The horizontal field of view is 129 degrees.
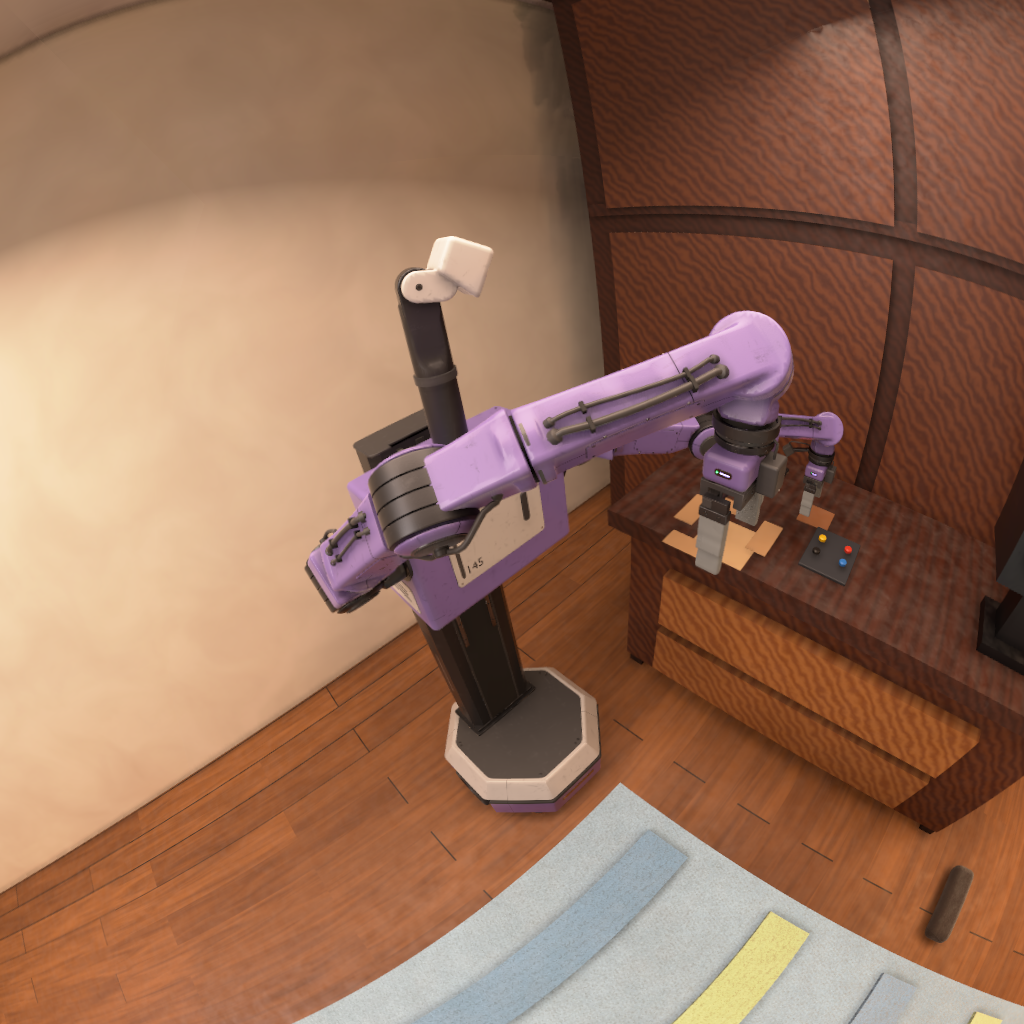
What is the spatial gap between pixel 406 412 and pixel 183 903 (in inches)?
85.93

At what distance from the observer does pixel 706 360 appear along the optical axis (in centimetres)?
33.3

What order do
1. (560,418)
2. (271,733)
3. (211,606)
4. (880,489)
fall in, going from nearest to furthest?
(560,418) < (880,489) < (211,606) < (271,733)

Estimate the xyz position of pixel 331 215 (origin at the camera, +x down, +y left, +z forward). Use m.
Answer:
(-0.942, 0.573, 1.153)

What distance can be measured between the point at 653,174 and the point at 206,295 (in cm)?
148.5

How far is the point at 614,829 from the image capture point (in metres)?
0.791

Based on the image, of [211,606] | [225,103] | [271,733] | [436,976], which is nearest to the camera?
[436,976]

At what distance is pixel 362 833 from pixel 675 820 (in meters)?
1.065

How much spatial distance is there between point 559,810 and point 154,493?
164.6 cm

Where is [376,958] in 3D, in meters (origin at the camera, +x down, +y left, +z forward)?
(1.389, 0.422, 0.880)

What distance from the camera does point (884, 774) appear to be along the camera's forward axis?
858mm

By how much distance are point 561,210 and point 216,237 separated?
4.734ft

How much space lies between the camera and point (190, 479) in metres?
1.175

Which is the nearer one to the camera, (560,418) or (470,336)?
(560,418)

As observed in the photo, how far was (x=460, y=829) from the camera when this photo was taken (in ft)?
4.132

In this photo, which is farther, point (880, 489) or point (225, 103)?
point (880, 489)

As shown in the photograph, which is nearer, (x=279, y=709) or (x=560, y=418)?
(x=560, y=418)

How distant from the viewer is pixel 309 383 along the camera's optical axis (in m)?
1.347

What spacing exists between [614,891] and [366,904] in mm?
935

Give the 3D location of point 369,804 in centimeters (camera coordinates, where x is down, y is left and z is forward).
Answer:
(105.8, 51.5, 135.5)

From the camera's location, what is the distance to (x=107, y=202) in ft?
2.208

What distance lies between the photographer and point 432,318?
0.584 metres

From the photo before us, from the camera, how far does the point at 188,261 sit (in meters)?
0.926
